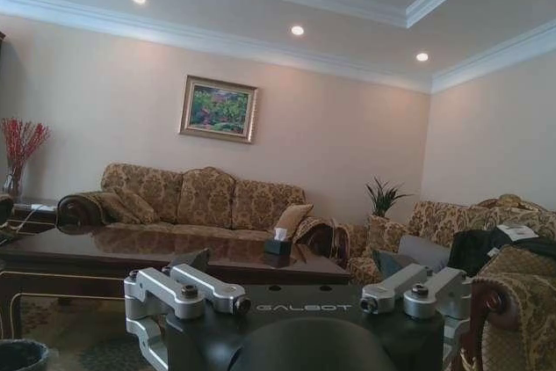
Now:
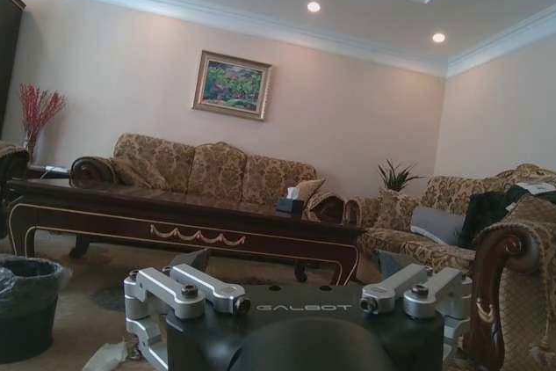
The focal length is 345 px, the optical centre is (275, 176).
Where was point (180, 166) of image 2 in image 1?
[168, 194]
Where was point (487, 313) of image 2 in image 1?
[470, 365]
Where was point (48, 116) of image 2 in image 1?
[32, 148]
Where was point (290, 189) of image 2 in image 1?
[277, 230]
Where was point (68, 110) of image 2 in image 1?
[53, 141]
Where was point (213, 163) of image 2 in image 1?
[201, 189]
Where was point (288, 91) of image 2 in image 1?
[275, 113]
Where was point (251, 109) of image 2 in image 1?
[238, 132]
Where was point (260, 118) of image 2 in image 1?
[247, 141]
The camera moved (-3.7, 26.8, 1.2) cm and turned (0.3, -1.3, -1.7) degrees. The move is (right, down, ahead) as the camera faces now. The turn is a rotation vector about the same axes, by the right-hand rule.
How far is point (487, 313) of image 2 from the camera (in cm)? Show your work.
In image 1: (470, 365)
Lens distortion: small
With the camera's turn undone = (470, 365) rotated by (-0.3, 1.3, 1.7) degrees = (475, 376)
Parallax in y = 376 - 313 = 63 px
Pixels from centre = 376 - 176 = 200 px
Depth = (focal length · move down - pixels from centre · move ahead) / parallax = (345 · 26.8 - 200 · 1.2) / 63 = (9246 - 240) / 63 = 9006 / 63 = 143.0 cm
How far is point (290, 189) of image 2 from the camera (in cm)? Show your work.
In image 1: (277, 230)
Lens distortion: small
With the camera's turn undone = (277, 230) rotated by (-0.3, 1.3, 1.7) degrees = (283, 232)
Parallax in y = 232 - 189 = 43 px
Pixels from centre = 232 - 176 = 56 px
Depth = (focal length · move down - pixels from centre · move ahead) / parallax = (345 · 26.8 - 56 · 1.2) / 43 = (9246 - 67.2) / 43 = 9178.8 / 43 = 213.5 cm
